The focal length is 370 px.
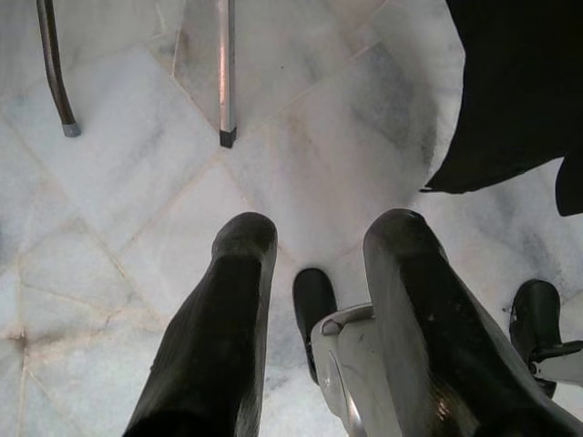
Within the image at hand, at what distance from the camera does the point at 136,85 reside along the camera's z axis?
0.646 metres

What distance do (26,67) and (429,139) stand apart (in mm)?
716

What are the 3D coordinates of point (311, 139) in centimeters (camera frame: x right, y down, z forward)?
(3.2, -13.4, 62.8)

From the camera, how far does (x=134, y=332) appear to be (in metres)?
0.616

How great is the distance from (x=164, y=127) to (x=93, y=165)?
14.0 centimetres

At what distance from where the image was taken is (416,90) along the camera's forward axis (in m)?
0.630

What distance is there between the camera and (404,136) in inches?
24.62

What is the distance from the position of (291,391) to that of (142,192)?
41.3 cm

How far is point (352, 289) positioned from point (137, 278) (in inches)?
14.19

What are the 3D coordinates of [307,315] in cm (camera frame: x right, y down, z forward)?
(2.4, 15.0, 57.8)

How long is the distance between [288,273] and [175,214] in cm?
21.5

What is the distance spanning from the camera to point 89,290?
62.6cm

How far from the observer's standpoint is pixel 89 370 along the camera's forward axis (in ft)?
2.020

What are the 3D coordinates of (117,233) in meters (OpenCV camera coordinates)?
(-0.297, 0.024, 0.630)

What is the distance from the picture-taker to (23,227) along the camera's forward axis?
2.097 feet

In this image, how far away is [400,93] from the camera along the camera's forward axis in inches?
24.81

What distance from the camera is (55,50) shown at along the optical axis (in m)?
0.562

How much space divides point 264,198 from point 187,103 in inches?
8.43
